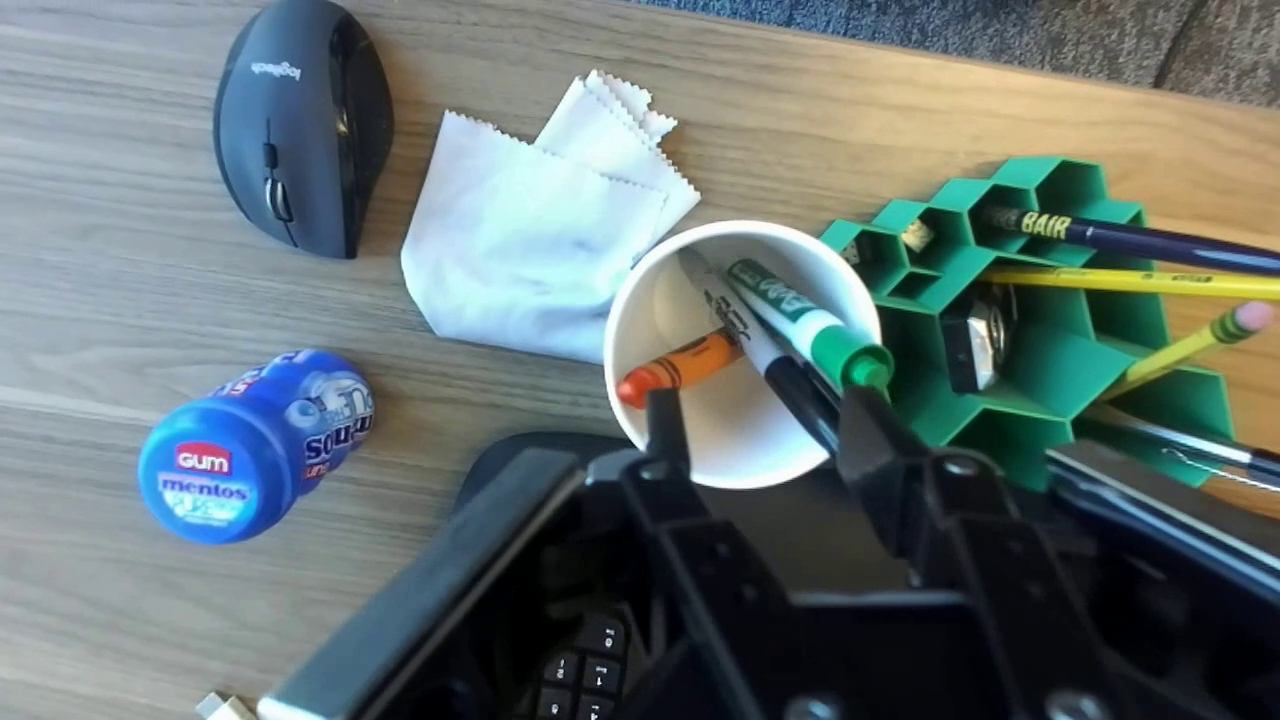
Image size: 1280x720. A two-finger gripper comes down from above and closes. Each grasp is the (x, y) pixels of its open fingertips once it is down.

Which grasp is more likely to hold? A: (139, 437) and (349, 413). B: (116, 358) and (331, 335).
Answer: A

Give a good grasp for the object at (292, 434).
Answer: [[190, 372], [310, 526]]

